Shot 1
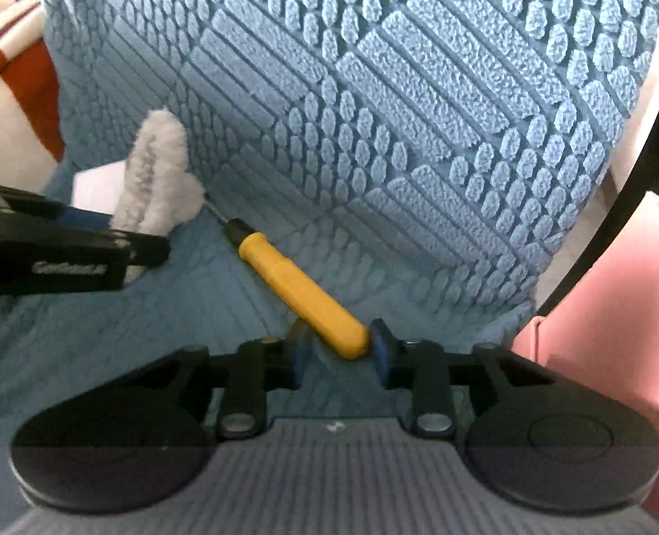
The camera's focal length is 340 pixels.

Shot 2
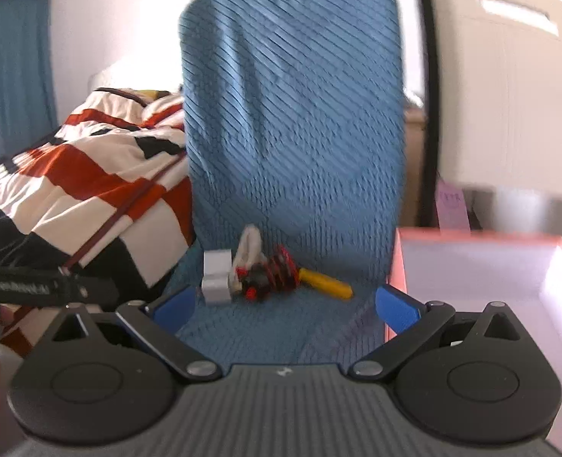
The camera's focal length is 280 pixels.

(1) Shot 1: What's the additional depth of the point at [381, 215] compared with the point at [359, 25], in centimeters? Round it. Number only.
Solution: 6
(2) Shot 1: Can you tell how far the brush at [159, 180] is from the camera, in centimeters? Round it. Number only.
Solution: 16
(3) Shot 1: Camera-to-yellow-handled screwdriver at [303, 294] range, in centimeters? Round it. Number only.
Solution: 15
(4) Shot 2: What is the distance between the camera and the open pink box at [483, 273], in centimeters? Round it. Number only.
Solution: 32
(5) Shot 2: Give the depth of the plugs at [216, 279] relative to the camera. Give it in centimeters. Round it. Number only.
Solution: 42
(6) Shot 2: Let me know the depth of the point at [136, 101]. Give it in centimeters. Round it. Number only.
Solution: 110
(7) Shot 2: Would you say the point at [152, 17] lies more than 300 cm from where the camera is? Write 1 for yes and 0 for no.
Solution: 0
